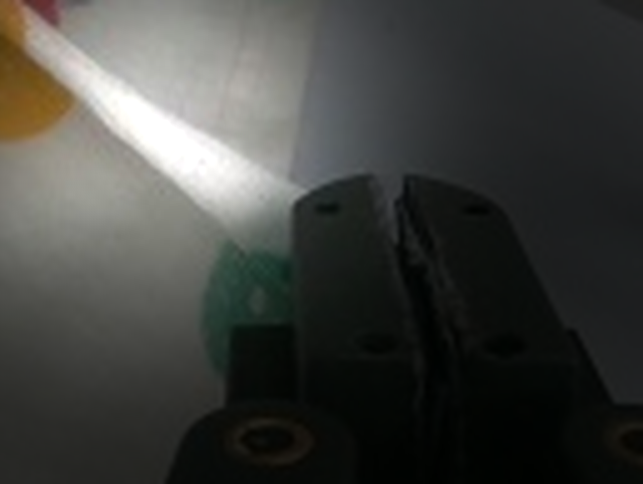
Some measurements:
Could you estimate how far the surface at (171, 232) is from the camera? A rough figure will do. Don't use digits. eighteen centimetres
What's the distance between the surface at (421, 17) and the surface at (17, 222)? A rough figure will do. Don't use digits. eleven centimetres
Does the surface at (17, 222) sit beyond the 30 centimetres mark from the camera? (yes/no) no
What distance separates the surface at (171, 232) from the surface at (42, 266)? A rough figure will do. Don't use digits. two centimetres
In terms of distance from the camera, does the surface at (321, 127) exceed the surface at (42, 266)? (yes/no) yes
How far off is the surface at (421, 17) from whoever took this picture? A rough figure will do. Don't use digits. twenty-five centimetres
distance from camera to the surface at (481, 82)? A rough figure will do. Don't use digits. twenty-five centimetres
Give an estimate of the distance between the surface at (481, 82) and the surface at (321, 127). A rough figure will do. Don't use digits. five centimetres
